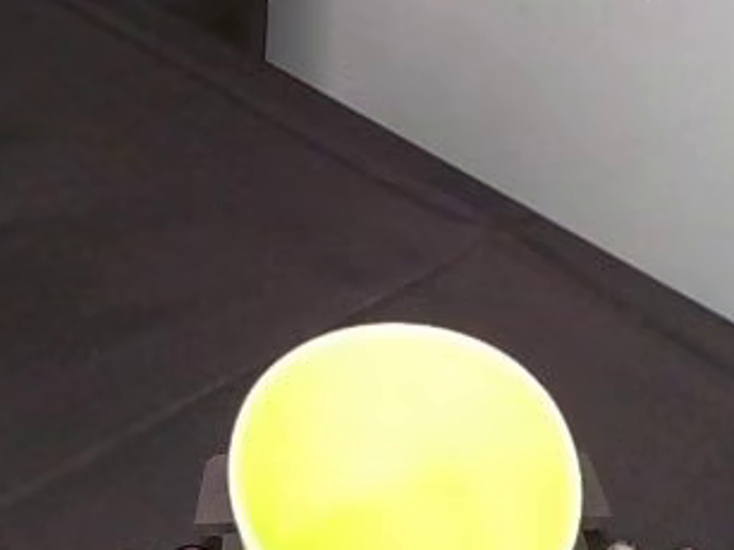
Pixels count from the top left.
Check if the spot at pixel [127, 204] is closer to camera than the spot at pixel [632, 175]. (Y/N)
Y
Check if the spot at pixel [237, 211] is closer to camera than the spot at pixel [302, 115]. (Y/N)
Y
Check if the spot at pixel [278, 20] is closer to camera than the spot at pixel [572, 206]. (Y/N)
N
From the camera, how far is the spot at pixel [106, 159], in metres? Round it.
Roughly 0.51 meters
